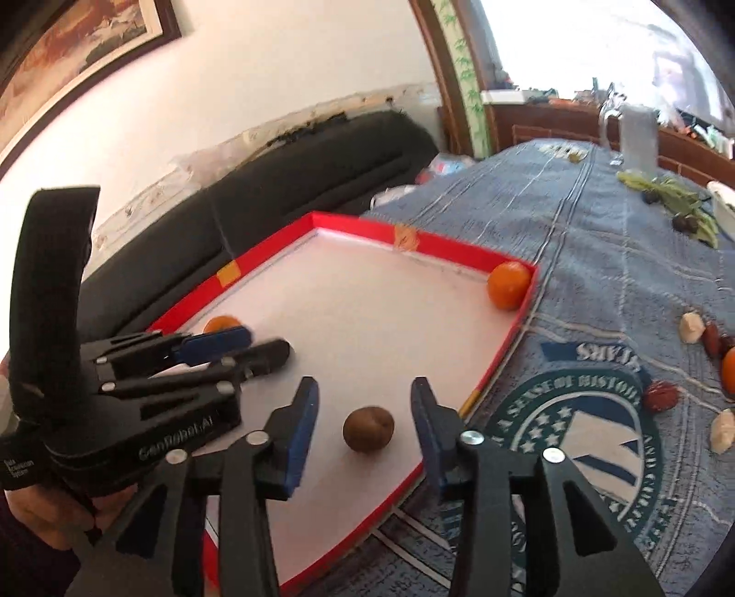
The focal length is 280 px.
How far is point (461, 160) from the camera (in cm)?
89.6
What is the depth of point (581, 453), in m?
0.097
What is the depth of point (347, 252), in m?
0.283
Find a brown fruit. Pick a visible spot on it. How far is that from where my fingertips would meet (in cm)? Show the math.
Where the fingertips would meet: pixel (366, 388), depth: about 12.9 cm
Brown fruit: pixel (369, 428), depth: about 12.3 cm
Forward = object depth - fingertip depth = 12.3 - 12.9 = -0.6 cm
Right of the fingertips: about 0.1 cm
Down from the fingertips: about 1.8 cm
Straight-line distance = sqrt(forward^2 + right^2 + down^2) = sqrt((-0.6)^2 + 0.1^2 + 1.8^2) = 1.9 cm
